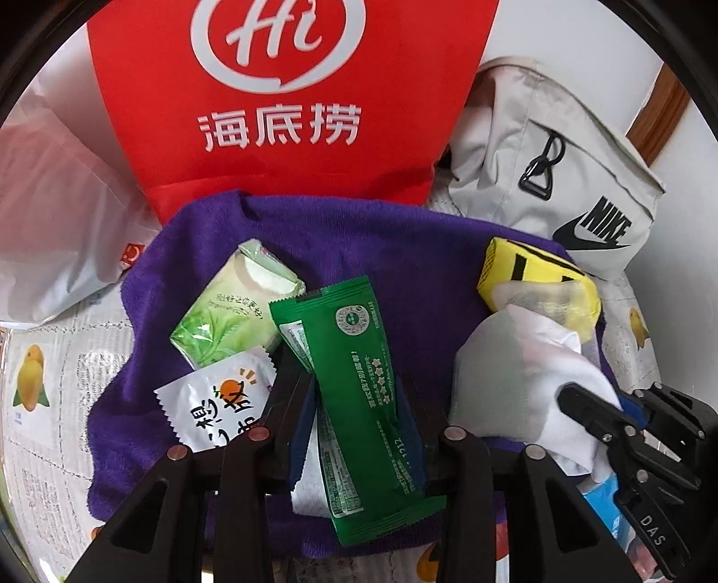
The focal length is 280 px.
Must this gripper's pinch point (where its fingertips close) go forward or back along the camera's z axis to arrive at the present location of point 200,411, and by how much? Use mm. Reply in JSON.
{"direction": "back", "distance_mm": 18}

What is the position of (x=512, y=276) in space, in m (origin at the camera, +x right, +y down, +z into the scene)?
(0.122, -0.027, 0.187)

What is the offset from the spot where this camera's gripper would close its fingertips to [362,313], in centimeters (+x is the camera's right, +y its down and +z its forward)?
(0.4, -3.4, 0.3)

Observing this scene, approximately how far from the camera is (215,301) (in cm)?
14.1

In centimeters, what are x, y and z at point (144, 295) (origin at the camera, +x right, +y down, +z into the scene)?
(-12.5, -0.9, 13.0)

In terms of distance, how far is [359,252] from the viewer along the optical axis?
0.199m

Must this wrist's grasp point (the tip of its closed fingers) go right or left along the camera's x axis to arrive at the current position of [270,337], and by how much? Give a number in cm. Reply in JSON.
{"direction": "left", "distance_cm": 4.4}

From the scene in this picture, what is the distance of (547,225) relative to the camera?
0.200 metres

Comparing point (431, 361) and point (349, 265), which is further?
point (349, 265)

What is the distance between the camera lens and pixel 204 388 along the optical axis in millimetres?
116

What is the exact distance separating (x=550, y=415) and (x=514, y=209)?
0.567ft

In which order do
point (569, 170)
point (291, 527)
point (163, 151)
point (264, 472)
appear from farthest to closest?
point (569, 170) > point (163, 151) > point (291, 527) > point (264, 472)

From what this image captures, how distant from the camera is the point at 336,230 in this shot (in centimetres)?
19.1

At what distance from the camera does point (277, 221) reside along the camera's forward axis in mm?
176

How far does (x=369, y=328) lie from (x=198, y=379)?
88 mm

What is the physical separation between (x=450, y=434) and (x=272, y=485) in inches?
2.16

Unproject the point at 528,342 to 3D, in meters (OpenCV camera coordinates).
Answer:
(0.092, 0.016, 0.124)

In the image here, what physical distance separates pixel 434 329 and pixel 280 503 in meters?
0.147

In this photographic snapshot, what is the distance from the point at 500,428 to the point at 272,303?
0.437 ft

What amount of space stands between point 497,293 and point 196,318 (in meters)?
0.192

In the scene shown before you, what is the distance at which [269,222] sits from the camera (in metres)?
0.173

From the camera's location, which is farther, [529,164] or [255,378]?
[529,164]

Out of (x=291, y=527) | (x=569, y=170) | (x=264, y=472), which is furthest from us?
(x=569, y=170)

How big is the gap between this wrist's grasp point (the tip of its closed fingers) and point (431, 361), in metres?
0.067

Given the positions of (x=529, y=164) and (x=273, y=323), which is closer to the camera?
(x=273, y=323)

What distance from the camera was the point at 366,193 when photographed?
18.5 cm

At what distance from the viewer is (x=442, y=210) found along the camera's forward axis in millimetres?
250
